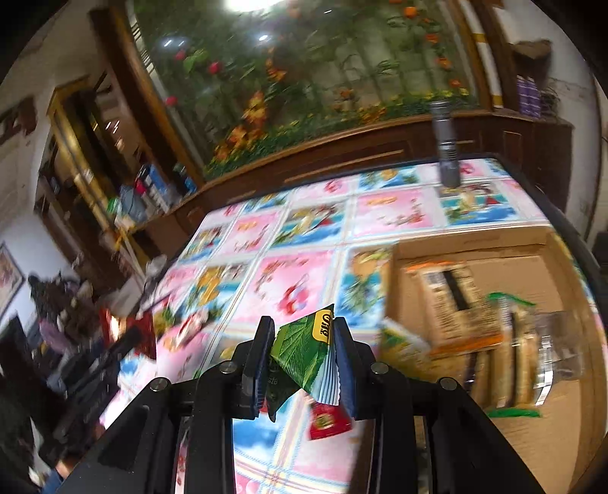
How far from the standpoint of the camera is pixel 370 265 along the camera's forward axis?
0.917 ft

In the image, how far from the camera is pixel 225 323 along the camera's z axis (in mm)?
302

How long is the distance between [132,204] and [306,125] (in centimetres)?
143.0

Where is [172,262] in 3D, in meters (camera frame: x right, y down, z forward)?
(-0.336, 0.001, 0.550)

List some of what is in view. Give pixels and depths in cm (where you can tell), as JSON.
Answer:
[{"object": "green packet", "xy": [304, 349], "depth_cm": 9.9}, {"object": "tan carton", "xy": [507, 269]}, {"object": "small red sachet", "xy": [328, 420], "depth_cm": 15.3}, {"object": "cardboard box", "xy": [539, 262]}]

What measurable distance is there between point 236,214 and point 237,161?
85.9 centimetres

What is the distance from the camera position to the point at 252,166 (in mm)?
1211

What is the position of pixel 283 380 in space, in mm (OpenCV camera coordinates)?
(-8, 55, 99)

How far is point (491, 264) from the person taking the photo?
0.196 m

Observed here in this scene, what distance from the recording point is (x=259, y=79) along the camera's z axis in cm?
93.2

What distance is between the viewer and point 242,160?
4.093 ft

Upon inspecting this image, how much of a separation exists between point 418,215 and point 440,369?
0.801 feet

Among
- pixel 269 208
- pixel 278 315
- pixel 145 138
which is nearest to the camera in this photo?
pixel 278 315

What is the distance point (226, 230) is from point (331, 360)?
1.634 ft

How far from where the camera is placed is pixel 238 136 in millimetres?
1155

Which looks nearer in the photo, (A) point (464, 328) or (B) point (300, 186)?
(A) point (464, 328)

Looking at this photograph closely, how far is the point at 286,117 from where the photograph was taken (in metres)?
1.089
